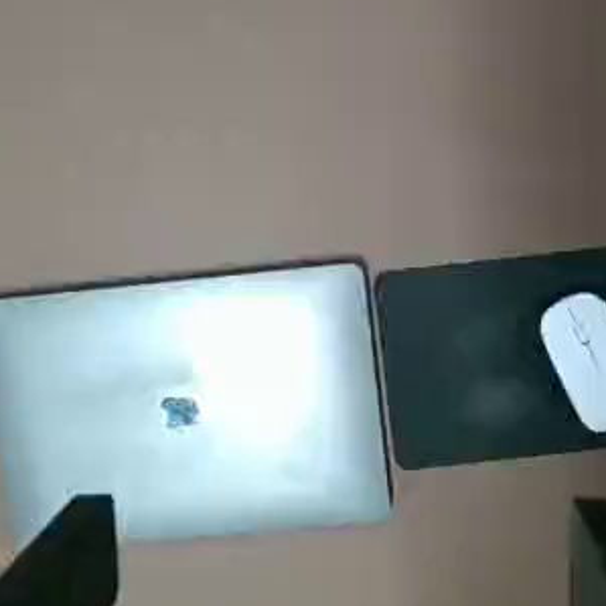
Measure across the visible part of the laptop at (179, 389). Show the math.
Physical size ≈ 21.0 cm
Edge pixels: (169, 281), (194, 535)
Size in the image = √((194 − 169)² + (535 − 281)²) = 255 px
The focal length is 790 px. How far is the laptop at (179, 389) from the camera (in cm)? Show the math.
Depth = focal length × physical size / size in the image = 790 × 21.0 / 255 = 65.1 cm
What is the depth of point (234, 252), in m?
0.601
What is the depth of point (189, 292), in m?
0.598
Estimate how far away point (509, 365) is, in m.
0.615
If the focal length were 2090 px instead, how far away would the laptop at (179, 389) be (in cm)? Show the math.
Depth = focal length × physical size / size in the image = 2090 × 21.0 / 255 = 172.1 cm
